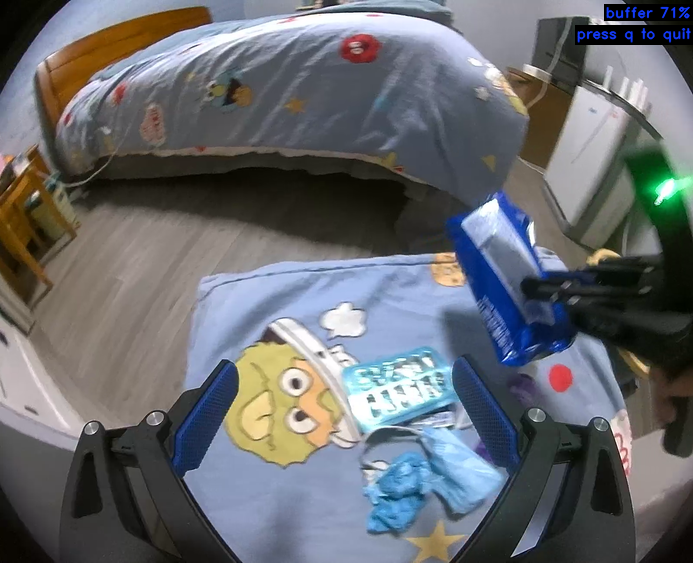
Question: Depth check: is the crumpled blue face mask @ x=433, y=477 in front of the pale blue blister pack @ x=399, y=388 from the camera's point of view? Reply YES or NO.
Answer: YES

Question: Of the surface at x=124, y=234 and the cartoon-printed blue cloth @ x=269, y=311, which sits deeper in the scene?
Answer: the surface at x=124, y=234

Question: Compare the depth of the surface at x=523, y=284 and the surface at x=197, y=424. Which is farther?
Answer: the surface at x=523, y=284

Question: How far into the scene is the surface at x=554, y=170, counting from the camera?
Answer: 821 mm

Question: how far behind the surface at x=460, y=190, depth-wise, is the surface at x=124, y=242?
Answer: 155 mm

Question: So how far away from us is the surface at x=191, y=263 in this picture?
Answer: 606 mm

